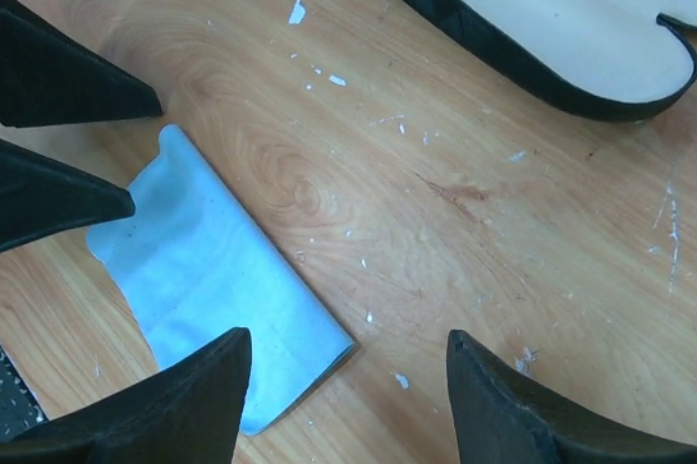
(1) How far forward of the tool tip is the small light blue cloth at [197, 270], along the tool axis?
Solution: Close to 0.063 m.
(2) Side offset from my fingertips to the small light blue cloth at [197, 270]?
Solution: Estimate: 0.069 m left.
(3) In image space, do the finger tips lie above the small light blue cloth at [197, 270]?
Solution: No.
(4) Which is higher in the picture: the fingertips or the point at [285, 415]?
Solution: The fingertips are higher in the picture.
